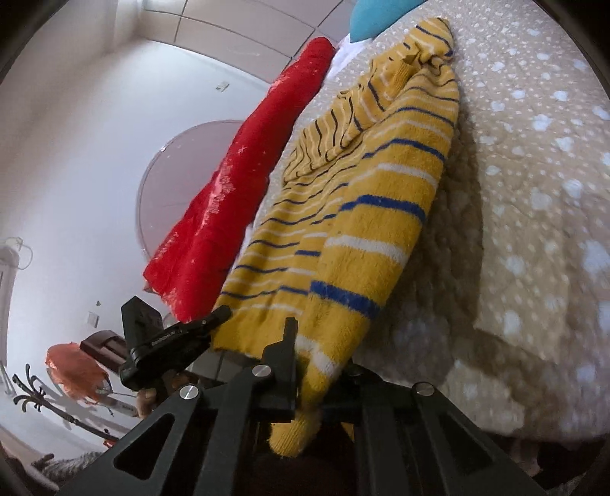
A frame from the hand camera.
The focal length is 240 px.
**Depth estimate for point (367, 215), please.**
3.3 inches

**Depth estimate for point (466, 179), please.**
5.1 inches

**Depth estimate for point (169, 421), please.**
2.0 inches

